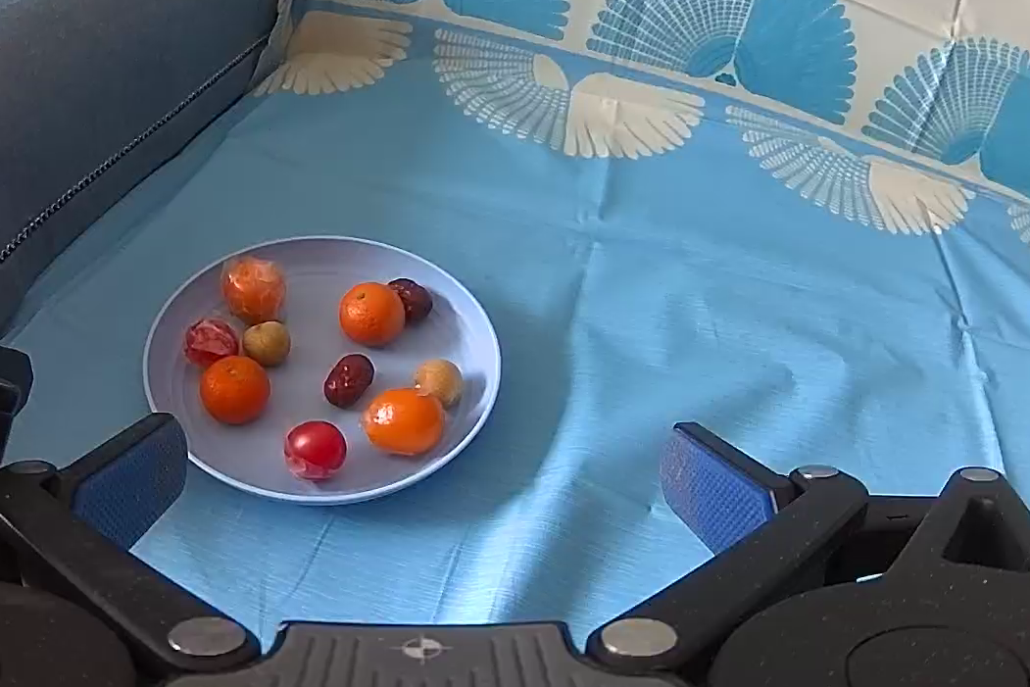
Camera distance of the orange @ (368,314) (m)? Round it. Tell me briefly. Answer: The camera is separated from the orange @ (368,314) by 0.42 m.
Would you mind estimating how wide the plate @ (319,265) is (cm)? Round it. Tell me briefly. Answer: To fit around the plate @ (319,265), the fingers should spread 20 cm.
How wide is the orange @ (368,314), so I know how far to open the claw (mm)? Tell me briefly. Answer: For the orange @ (368,314), the width is 38 mm.
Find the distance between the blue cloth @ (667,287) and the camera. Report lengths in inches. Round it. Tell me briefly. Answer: The blue cloth @ (667,287) sits 19 in from the camera.
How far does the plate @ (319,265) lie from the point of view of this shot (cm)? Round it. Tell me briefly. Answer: The distance between the lens and the plate @ (319,265) is 47 cm.
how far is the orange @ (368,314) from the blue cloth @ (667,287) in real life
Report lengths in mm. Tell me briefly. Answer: distance from the blue cloth @ (667,287) to the orange @ (368,314) is roughly 213 mm
